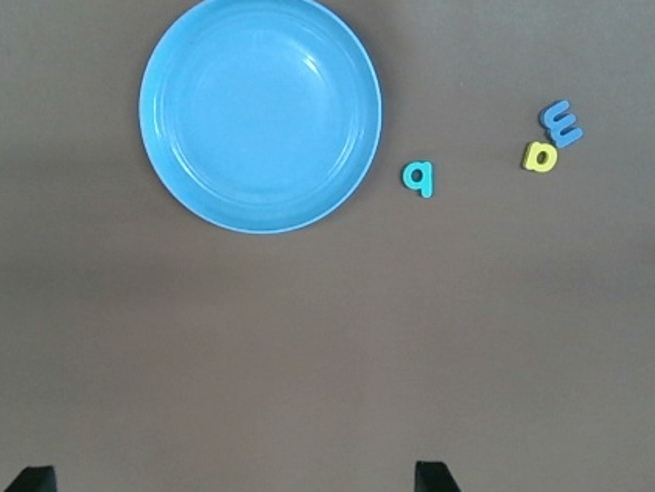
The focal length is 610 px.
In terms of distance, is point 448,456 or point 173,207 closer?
point 173,207

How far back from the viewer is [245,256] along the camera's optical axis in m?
0.547

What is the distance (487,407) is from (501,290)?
124mm

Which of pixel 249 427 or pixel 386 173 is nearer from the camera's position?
pixel 386 173

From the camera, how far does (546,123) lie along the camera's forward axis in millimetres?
529

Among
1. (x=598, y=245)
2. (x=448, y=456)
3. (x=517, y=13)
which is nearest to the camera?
(x=517, y=13)

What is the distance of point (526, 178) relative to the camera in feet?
1.790

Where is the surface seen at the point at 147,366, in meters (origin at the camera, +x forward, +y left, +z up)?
(0.573, 0.176, -0.117)

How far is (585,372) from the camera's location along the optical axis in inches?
23.91

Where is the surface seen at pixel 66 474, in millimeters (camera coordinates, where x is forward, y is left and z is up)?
(604, 272, -238)

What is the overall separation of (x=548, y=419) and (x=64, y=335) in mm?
484

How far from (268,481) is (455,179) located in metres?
0.358

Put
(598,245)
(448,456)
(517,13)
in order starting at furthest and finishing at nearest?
(448,456) → (598,245) → (517,13)

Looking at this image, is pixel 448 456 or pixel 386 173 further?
pixel 448 456

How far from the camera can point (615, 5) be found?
50.6 cm

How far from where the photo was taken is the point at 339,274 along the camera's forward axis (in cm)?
56.0

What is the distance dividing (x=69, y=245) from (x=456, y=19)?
388 millimetres

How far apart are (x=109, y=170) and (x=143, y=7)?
0.458 ft

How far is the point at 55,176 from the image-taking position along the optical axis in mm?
513

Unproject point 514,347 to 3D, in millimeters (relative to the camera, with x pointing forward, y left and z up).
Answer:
(594, -178, -98)

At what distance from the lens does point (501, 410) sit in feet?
2.012

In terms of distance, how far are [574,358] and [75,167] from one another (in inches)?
19.70

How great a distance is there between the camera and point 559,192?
1.808 ft
